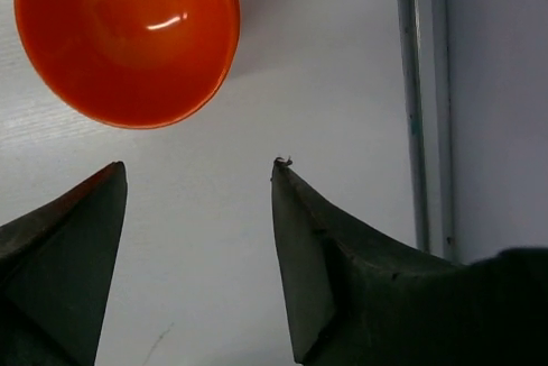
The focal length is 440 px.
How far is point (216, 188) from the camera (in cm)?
33.1
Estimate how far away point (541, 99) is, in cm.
20.5
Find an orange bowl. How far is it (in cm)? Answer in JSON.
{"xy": [128, 2], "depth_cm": 24.5}
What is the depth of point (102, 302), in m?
0.122
